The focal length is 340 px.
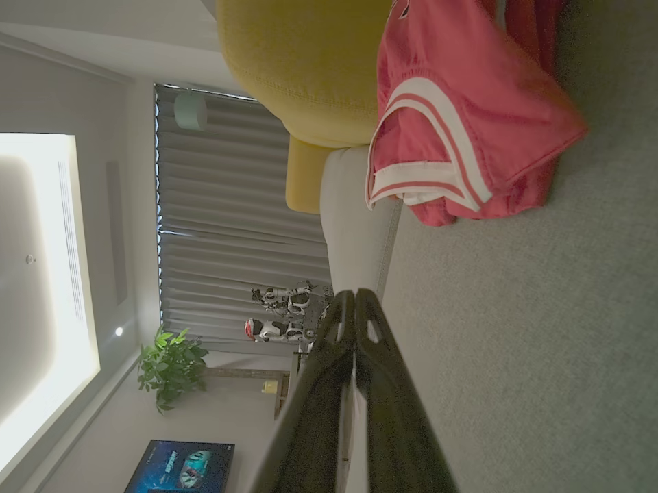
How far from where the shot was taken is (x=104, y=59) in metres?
2.558

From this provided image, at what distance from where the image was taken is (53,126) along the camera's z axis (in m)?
2.726

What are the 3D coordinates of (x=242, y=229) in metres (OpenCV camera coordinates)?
(-0.993, -0.189, 4.013)

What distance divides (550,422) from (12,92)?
10.754 ft

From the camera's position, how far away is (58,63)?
8.858 ft

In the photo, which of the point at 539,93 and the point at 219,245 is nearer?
the point at 539,93

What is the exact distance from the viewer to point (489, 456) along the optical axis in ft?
0.589

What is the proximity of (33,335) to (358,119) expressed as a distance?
348.9cm

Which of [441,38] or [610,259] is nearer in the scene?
[610,259]

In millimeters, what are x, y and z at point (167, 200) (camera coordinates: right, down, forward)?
(-1793, -502, 3916)

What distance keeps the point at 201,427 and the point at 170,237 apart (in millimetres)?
2120

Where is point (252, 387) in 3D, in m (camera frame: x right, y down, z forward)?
(-0.826, 1.531, 3.586)

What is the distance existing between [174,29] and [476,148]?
6.555ft

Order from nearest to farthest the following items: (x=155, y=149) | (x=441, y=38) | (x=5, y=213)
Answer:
(x=441, y=38)
(x=5, y=213)
(x=155, y=149)

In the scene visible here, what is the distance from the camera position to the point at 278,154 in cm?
380.6

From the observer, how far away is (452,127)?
181 mm

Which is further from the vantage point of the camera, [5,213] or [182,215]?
[182,215]

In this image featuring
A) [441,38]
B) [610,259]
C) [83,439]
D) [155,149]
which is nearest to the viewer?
[610,259]

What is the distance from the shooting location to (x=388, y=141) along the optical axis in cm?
27.2

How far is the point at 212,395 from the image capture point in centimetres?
349.0

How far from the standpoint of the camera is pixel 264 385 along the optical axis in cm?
336.4

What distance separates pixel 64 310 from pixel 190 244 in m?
1.355

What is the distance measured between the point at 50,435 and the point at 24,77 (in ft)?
9.221
